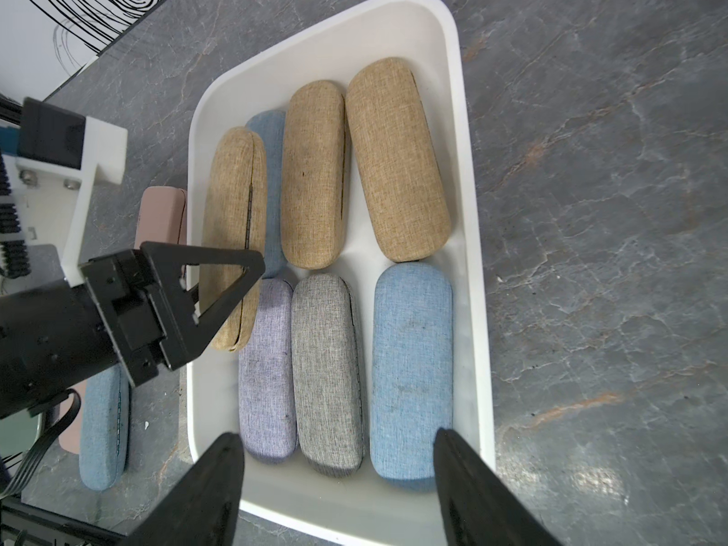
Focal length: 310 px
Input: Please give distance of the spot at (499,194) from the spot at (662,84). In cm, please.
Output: 11.3 centimetres
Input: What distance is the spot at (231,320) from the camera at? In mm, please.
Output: 222 millimetres
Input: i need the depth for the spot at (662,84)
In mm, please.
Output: 221 millimetres
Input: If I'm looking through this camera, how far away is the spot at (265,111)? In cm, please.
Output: 29.8 centimetres
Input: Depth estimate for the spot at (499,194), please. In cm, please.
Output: 25.2 centimetres
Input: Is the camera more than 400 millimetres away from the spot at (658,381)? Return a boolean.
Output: false
